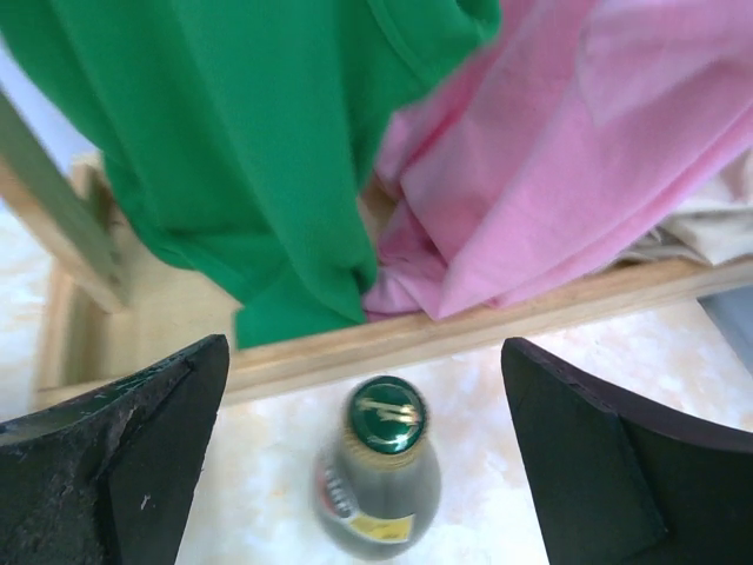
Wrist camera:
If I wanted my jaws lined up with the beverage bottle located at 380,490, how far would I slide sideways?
5 millimetres right

